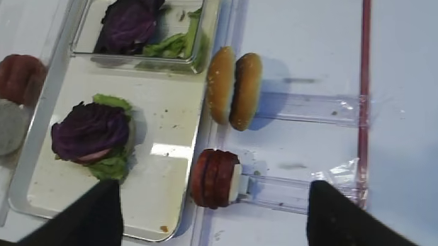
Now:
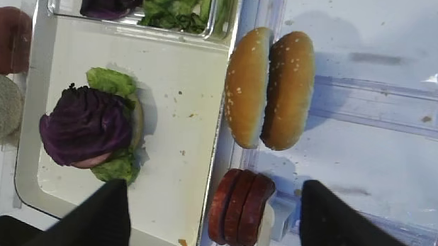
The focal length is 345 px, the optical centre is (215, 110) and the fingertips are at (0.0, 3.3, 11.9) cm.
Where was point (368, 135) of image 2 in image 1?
[299, 127]
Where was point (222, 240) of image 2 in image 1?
[202, 198]
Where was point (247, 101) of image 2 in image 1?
[223, 78]
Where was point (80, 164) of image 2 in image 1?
[83, 158]
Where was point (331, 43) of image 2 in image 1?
[270, 73]
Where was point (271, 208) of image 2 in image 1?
[239, 170]
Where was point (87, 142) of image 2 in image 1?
[93, 139]
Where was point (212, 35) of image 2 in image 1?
[193, 65]
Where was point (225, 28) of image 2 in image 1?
[201, 67]
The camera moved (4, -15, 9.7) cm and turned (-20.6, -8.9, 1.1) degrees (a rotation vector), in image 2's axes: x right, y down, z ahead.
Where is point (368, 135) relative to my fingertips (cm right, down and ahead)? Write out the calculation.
In image 1: (299, 127)
Lens distortion: small
Without the rotation = (299, 127) rotated by (20.6, 8.9, -1.1) degrees = (364, -6)
Parallax in y = -6 - 135 = -141 px
Pixels from centre = -6 - 110 = -116 px
Depth = (focal length * move down - pixels from centre * move ahead) / parallax = (345 * (-15) - (-116) * 9.7) / (-141) = (-5175 - (-1125.2)) / (-141) = -4049.8 / (-141) = 28.7 cm
Right of the camera = (x - centre x) * depth / focal length = (368 - 215) * 28.7 / 345 = 12.7 cm
Down from the camera = (y - centre y) * depth / focal length = (135 - 110) * 28.7 / 345 = 2.1 cm
Offset = (right, down, depth) - fingertips = (12.7, 2.1, 28.7) - (0.0, 3.3, 11.9) = (12.7, -1.2, 16.8) cm
If I closed now, would that point be between the fingertips? no
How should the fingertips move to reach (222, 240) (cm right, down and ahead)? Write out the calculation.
In image 1: (202, 198)
Lens distortion: small
Without the rotation = (202, 198) rotated by (20.6, 8.9, -1.1) degrees = (256, 72)
Parallax in y = 72 - 240 = -168 px
Pixels from centre = 72 - 110 = -38 px
Depth = (focal length * move down - pixels from centre * move ahead) / parallax = (345 * (-15) - (-38) * 9.7) / (-168) = (-5175 - (-368.6)) / (-168) = -4806.4 / (-168) = 28.6 cm
Right of the camera = (x - centre x) * depth / focal length = (222 - 215) * 28.6 / 345 = 0.6 cm
Down from the camera = (y - centre y) * depth / focal length = (240 - 110) * 28.6 / 345 = 10.8 cm
Offset = (right, down, depth) - fingertips = (0.6, 10.8, 28.6) - (0.0, 3.3, 11.9) = (0.6, 7.5, 16.7) cm
If I closed now, would that point be between the fingertips? no
